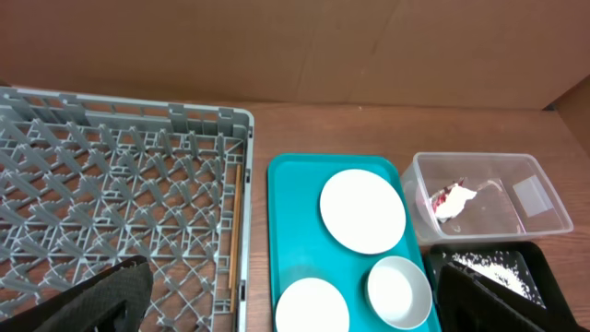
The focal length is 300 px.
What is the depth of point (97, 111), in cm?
57.6
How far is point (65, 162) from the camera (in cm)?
53.7
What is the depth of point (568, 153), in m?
0.862
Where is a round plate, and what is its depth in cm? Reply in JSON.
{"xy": [361, 206], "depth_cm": 64.0}
